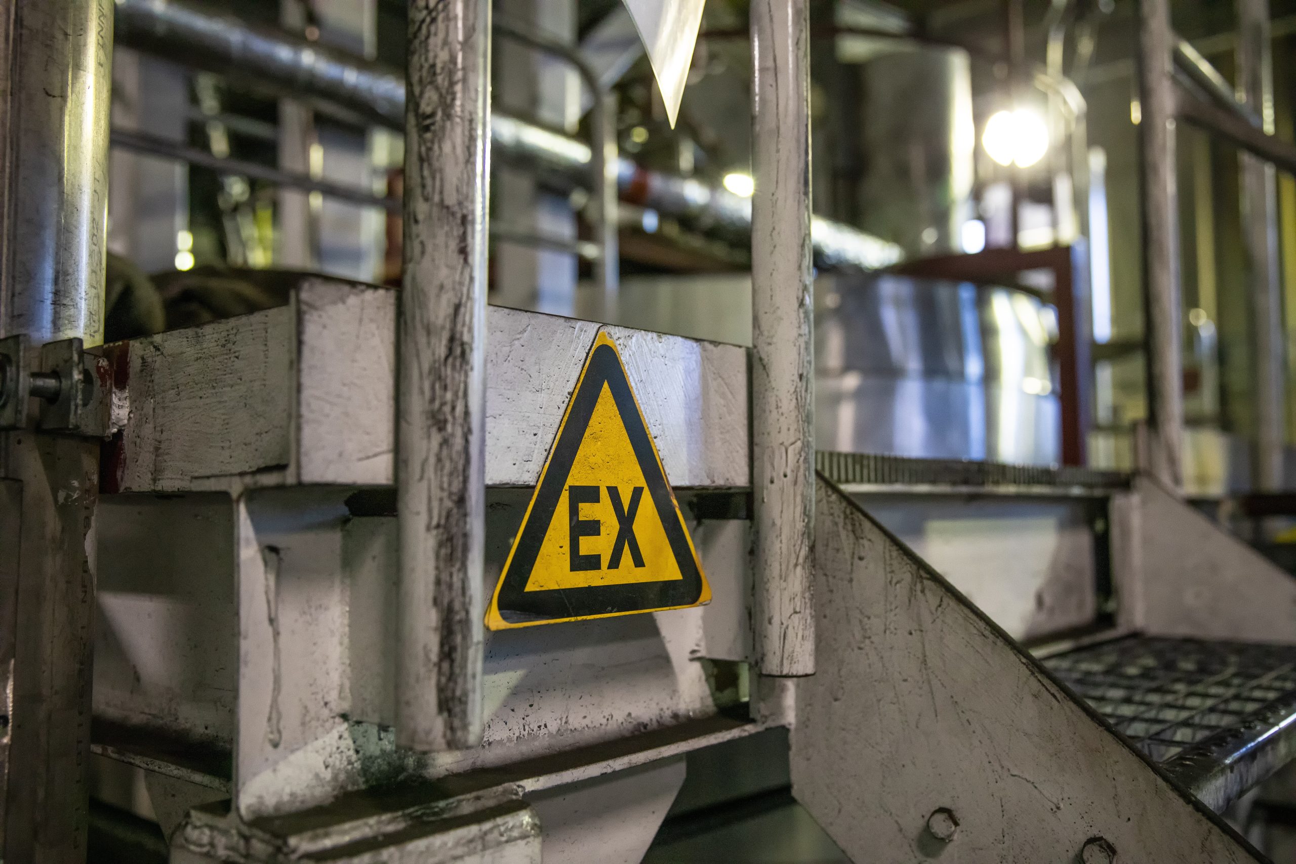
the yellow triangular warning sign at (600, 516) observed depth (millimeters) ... 980
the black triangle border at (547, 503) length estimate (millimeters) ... 191
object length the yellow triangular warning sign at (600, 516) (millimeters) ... 199
